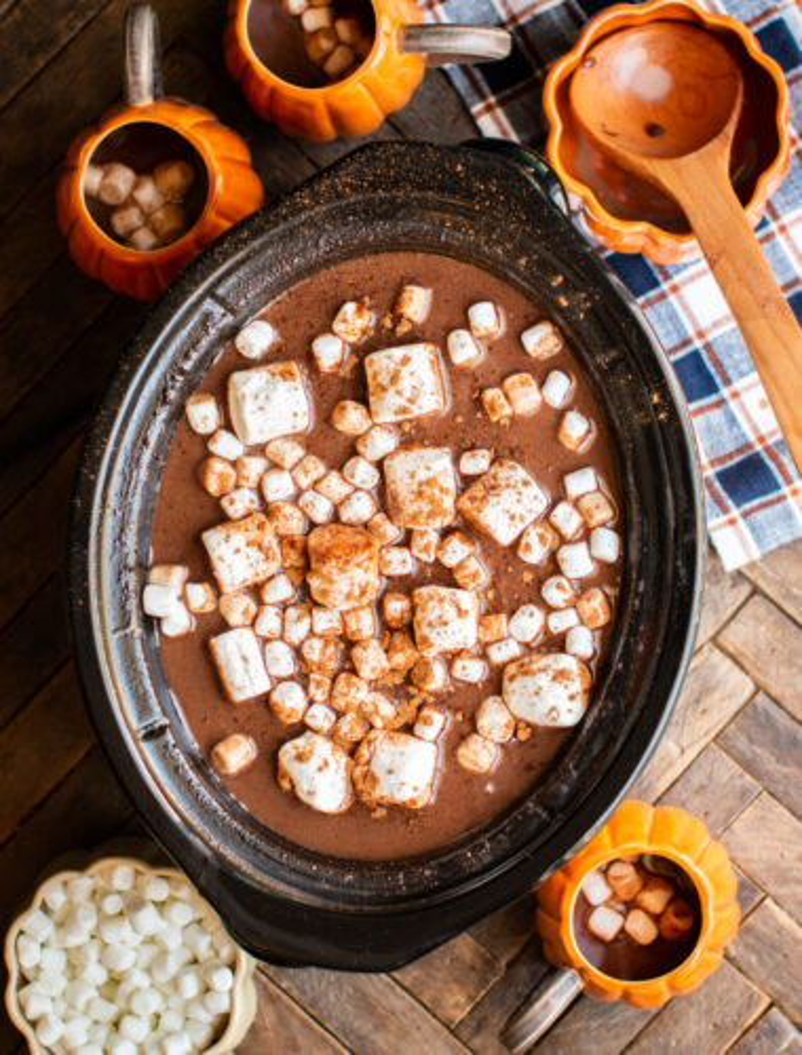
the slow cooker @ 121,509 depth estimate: 70.5 cm.
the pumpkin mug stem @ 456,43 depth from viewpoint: 72.5 cm.
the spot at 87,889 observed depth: 80.3 cm.
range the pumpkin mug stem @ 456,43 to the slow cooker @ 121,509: 25.3 cm.
